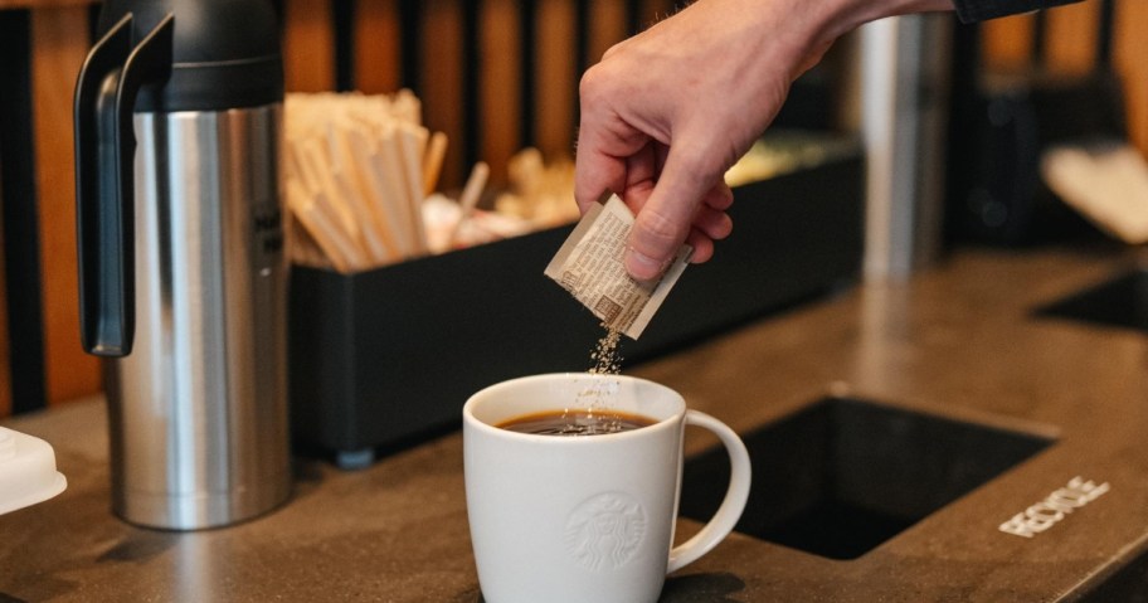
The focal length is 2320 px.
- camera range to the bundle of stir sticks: 1.31m
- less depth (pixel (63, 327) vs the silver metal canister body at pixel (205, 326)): the silver metal canister body at pixel (205, 326)
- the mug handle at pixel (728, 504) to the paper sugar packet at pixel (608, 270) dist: 0.13m
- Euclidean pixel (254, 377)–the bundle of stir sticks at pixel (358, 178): 0.16m
